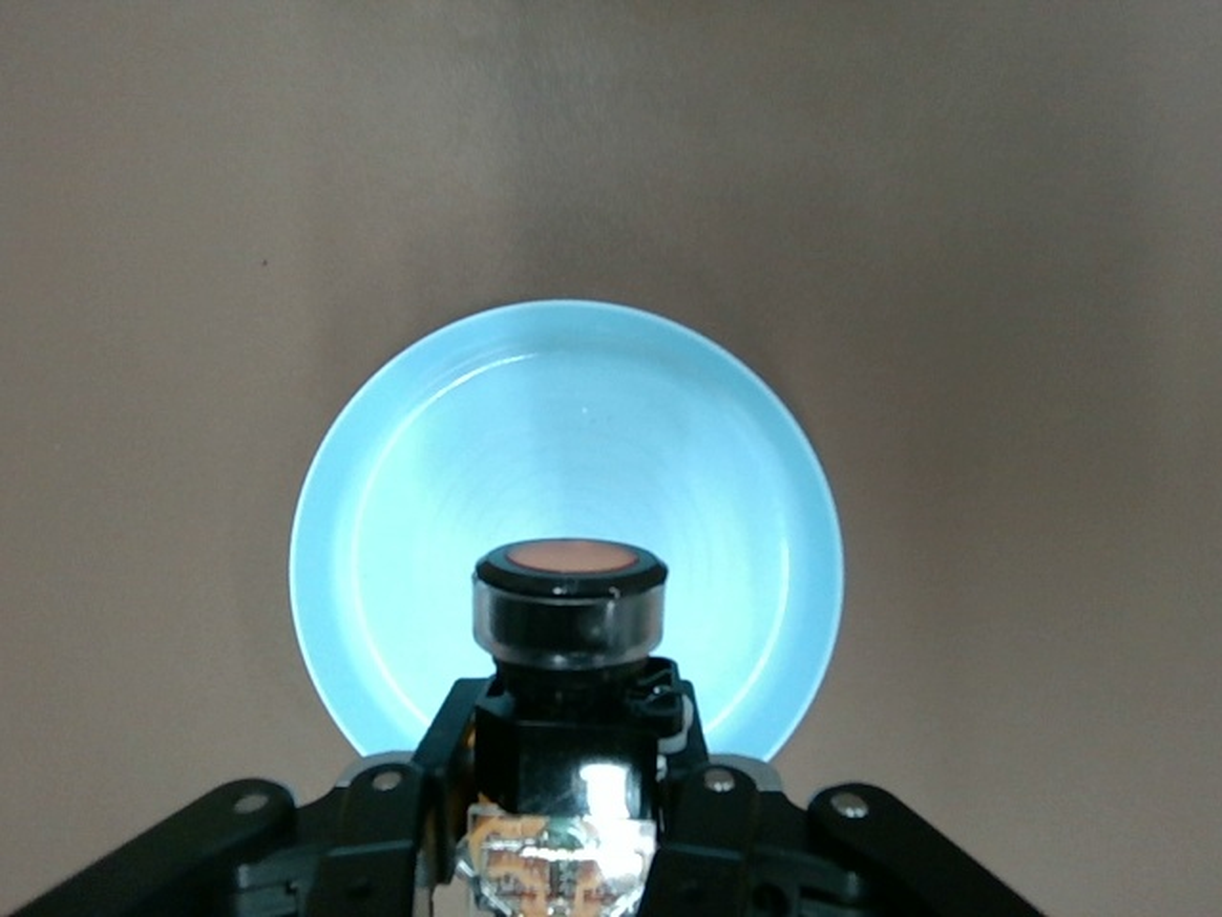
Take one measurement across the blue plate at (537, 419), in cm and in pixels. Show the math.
Real span ≈ 18.3 cm
Edge pixels: (295, 525), (837, 530)
Span in pixels = √((837 − 295)² + (530 − 525)²) = 542 px
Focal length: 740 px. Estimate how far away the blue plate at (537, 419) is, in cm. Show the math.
Depth = focal length × real span ÷ span in pixels = 740 × 18.3 ÷ 542 = 25.0 cm
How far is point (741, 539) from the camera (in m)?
0.262
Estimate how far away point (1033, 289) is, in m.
0.261
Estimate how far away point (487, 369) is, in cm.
25.4
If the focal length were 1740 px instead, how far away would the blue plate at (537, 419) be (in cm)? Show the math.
Depth = focal length × real span ÷ span in pixels = 1740 × 18.3 ÷ 542 = 58.7 cm
